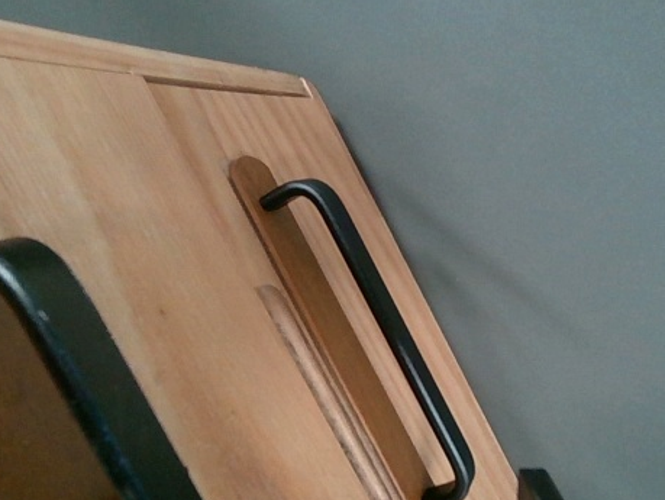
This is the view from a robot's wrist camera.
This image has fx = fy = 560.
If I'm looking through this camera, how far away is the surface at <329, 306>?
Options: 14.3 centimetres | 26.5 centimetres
26.5 centimetres
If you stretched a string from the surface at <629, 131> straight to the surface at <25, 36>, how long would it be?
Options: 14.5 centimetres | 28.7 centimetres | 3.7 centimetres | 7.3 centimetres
28.7 centimetres
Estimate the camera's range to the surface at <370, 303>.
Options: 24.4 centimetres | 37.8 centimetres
24.4 centimetres
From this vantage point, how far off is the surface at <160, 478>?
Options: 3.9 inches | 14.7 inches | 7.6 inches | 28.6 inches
3.9 inches
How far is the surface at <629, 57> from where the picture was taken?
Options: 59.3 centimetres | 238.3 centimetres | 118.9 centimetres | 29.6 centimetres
29.6 centimetres
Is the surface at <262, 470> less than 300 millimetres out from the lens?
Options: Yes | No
Yes
